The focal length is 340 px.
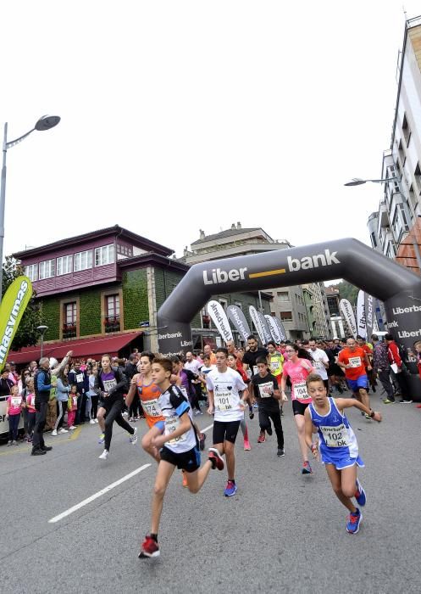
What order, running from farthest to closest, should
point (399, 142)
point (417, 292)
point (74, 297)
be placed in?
point (74, 297), point (399, 142), point (417, 292)

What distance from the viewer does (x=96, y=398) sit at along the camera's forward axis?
1230 cm

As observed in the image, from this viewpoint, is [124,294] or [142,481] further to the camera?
[124,294]

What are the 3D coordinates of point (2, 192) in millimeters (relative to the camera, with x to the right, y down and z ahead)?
(-5797, -2922, 9539)

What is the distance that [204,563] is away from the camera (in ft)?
9.37

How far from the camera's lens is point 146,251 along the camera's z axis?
25656mm

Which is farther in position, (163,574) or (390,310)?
(390,310)

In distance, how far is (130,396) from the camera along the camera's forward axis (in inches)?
213

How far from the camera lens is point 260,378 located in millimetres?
6336

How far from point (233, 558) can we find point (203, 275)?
9406 mm

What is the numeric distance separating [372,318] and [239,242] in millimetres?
40780

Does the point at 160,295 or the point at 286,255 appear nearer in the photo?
the point at 286,255

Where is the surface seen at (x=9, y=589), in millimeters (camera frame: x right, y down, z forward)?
(-1616, 2348, 2748)

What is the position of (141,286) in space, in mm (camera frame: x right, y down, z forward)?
(-4542, -692, 22328)

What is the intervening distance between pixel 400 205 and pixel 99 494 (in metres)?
27.2

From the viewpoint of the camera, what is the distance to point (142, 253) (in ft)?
82.6

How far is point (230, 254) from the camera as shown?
1993 inches

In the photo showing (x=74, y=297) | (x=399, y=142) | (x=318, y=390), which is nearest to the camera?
(x=318, y=390)

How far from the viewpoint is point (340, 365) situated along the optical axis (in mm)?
8336

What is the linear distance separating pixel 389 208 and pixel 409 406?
88.6 ft

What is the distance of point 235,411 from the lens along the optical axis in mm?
4871

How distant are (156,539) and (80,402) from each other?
9.90 m

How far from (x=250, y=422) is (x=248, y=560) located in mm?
6258
